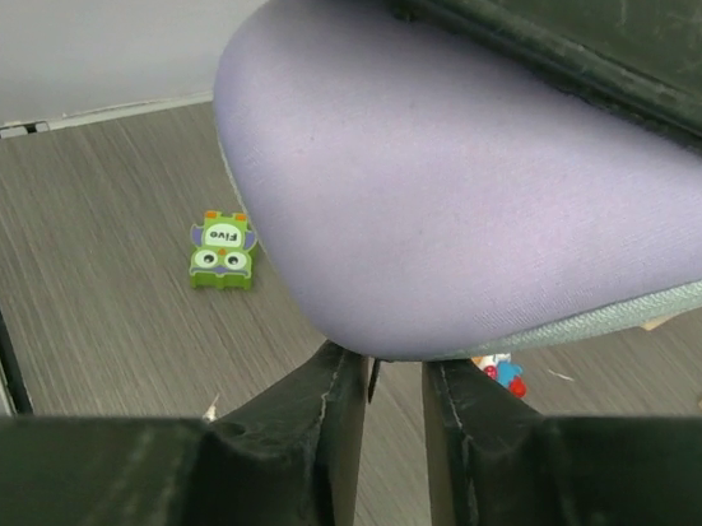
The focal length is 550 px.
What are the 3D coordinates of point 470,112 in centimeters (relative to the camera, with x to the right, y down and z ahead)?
(2.0, -2.4, 8.8)

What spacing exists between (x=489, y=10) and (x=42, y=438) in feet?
0.232

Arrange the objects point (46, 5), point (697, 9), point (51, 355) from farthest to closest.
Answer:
point (46, 5)
point (51, 355)
point (697, 9)

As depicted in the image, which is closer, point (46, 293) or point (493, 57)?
point (493, 57)

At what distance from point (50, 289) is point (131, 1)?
292 millimetres

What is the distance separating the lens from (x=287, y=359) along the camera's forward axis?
0.436 meters

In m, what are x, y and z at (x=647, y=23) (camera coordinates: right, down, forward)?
(0.043, -0.035, 0.075)

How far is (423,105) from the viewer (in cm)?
8.9

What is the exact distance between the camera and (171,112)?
0.581m

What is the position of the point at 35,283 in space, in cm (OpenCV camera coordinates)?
(-23.8, 1.6, 44.0)

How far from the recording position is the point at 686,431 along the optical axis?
0.106 ft

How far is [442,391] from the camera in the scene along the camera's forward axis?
0.093 meters

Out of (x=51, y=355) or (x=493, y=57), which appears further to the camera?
(x=51, y=355)

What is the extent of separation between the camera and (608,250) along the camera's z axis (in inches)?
3.49

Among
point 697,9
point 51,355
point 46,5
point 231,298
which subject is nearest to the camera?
point 697,9

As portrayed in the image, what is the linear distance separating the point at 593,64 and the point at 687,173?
1.07 inches

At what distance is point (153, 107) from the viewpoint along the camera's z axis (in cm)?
59.8

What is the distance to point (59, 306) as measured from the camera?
0.432m

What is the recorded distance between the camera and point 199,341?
43.3cm

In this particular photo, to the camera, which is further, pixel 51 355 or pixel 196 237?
pixel 196 237

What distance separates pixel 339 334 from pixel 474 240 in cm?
3.0

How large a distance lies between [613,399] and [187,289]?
1.234 feet

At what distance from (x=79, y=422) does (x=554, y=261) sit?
0.244 feet
